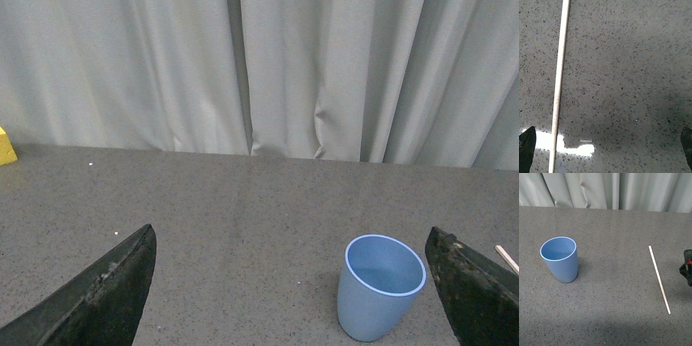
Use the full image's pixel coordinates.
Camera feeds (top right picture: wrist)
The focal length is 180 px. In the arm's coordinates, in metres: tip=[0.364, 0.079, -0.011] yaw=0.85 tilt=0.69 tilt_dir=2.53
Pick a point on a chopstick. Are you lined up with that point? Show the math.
Chopstick: pixel (559, 79)
Where the gripper would land if it went straight down: (604, 125)
Error right in the picture ≈ -0.049 m
Error up in the picture ≈ 0.050 m
Picture right, in the arm's axes = (cos(yaw), sin(yaw)) = (cos(0.85), sin(0.85)) = (0.660, 0.751)
Picture up, in the arm's axes = (-sin(yaw), cos(yaw)) = (-0.751, 0.660)
Move = error right × picture right + error up × picture up = -0.049 × (0.660, 0.751) + 0.050 × (-0.751, 0.660) = (-0.070, -0.004) m
Target = tip + move = (0.364, 0.079) + (-0.070, -0.004) = (0.294, 0.075) m
Length of the move = √((-0.070)² + (-0.004)²) = 0.070 m
Lined up (within 0.02 m)? 0.070 ≥ 0.02, so no
